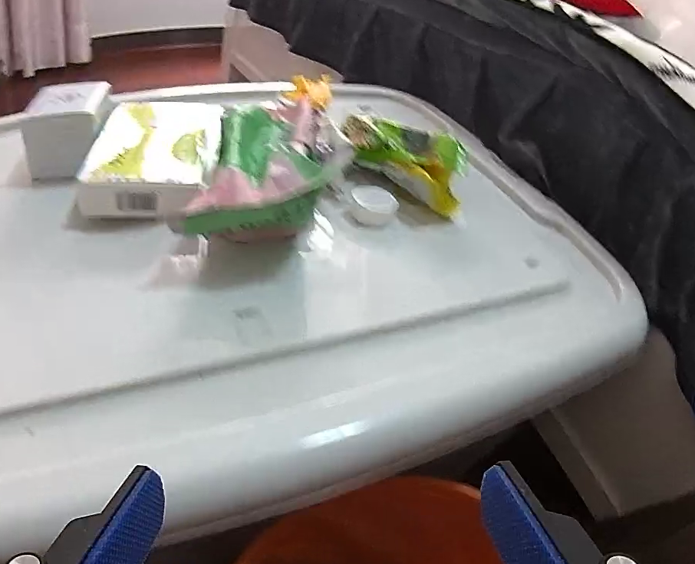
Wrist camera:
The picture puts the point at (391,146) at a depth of 0.353 m.
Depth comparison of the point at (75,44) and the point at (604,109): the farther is the point at (75,44).
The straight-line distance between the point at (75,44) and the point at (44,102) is 1.761 m.
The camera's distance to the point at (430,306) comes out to 0.287 m.
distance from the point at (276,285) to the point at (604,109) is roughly 0.330 m
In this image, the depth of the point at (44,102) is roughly 0.303 m.
